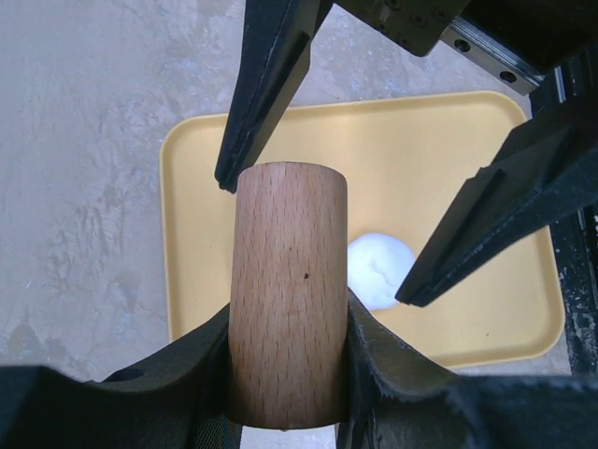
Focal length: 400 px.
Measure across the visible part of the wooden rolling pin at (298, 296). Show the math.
True size ≈ 2.8 cm
Edge pixels: (231, 296), (346, 296)
Size in pixels = 346 − 231 = 115 px
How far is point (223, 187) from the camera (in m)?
0.127
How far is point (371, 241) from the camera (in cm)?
31.3
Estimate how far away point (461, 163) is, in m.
0.343
